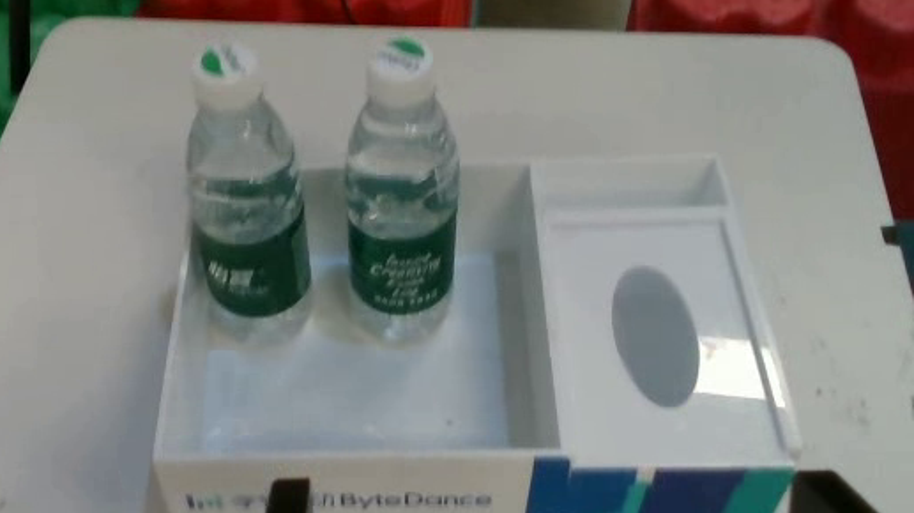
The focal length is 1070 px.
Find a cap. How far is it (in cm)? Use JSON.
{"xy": [402, 69], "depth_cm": 49.4}
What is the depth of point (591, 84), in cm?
76.9
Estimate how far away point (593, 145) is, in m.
0.730
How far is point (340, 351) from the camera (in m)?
0.631
